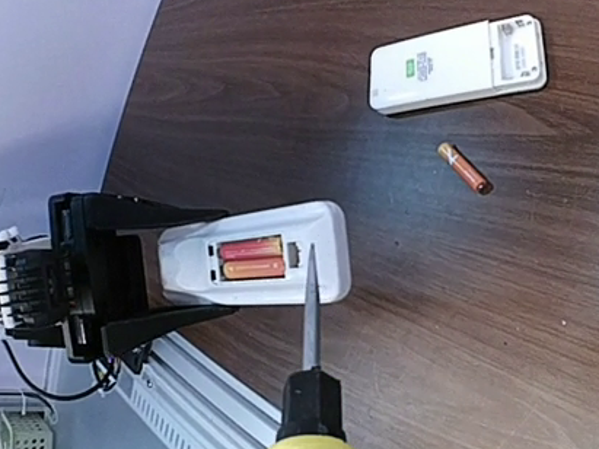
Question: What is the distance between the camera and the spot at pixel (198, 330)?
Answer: 19.7 inches

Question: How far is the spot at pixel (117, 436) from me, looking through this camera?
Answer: 23.1 inches

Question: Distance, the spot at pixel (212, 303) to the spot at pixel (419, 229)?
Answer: 6.2 inches

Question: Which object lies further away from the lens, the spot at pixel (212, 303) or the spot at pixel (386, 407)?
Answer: the spot at pixel (386, 407)

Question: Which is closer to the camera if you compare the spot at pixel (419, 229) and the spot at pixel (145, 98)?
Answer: the spot at pixel (419, 229)

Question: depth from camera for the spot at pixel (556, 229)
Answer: 11.1 inches

